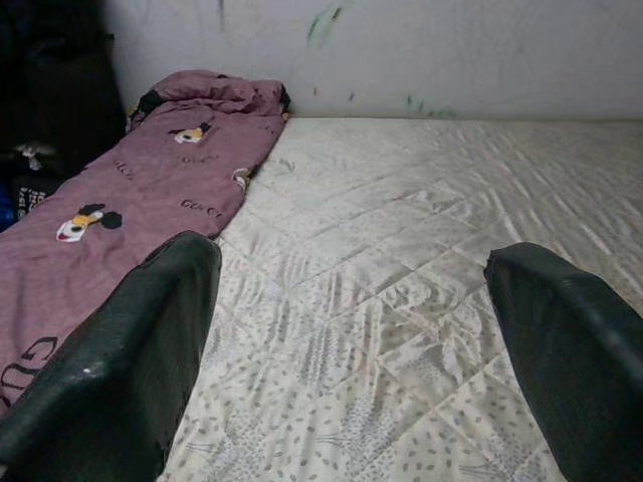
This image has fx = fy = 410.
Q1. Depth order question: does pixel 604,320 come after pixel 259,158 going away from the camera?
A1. no

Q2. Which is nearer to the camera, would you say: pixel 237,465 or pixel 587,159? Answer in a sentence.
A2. In this photo, of pixel 237,465 and pixel 587,159, the one closer to the camera is pixel 237,465.

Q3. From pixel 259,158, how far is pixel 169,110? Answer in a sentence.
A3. The Euclidean distance from pixel 259,158 to pixel 169,110 measures 45.5cm.

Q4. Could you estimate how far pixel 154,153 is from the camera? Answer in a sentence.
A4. From the viewpoint of this photo, pixel 154,153 is 106.9cm away.

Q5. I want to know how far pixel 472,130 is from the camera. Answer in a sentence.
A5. Pixel 472,130 appears at a camera distance of 124.9cm.

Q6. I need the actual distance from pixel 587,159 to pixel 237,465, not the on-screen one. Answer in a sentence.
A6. In the real scene, pixel 587,159 and pixel 237,465 are separated by 109.2cm, point to point.

